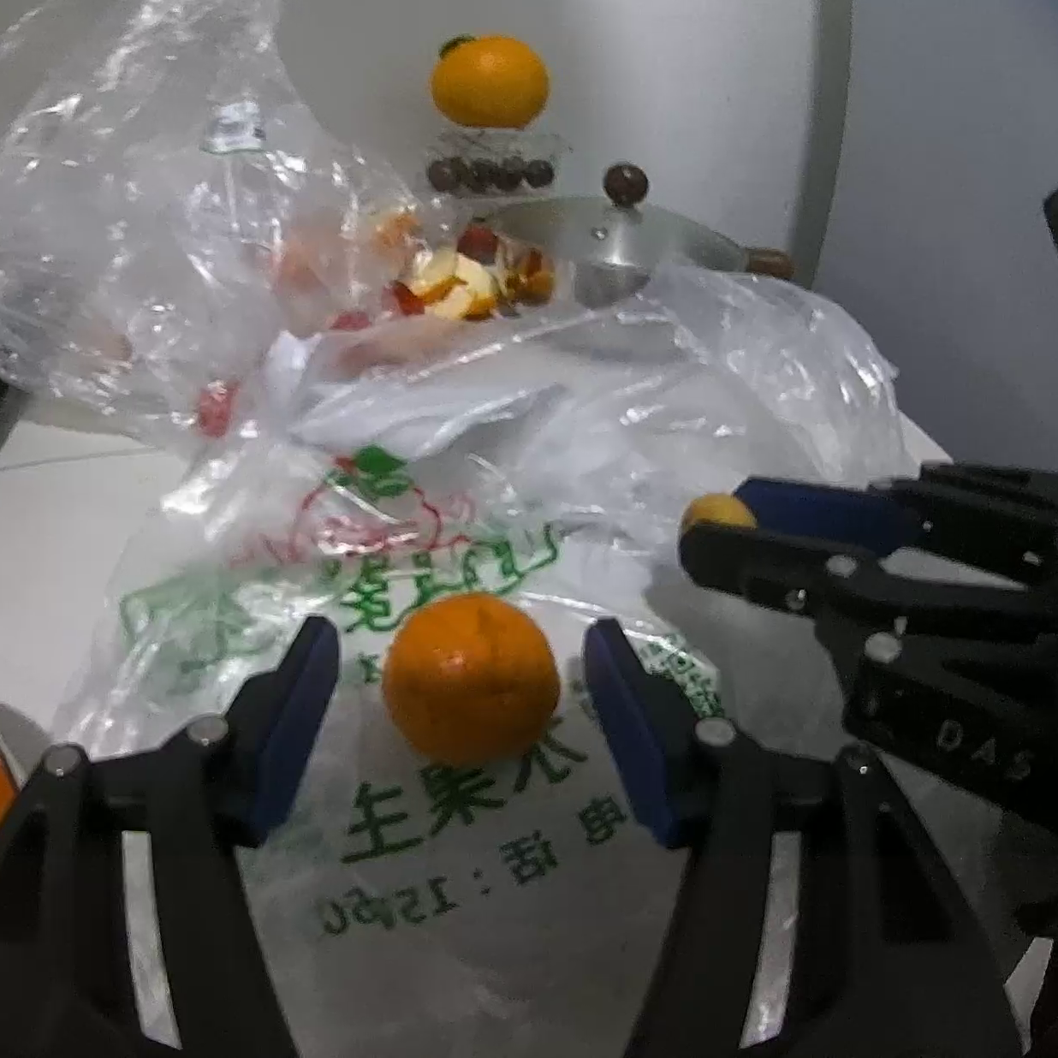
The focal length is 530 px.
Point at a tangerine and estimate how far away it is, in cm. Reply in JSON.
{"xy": [472, 680], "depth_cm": 11.5}
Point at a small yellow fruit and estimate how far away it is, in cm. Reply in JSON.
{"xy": [715, 507], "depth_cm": 13.4}
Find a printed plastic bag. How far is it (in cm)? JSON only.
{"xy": [149, 210], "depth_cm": 18.0}
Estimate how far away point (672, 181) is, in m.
0.529
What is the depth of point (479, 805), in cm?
12.3
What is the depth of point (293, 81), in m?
0.355
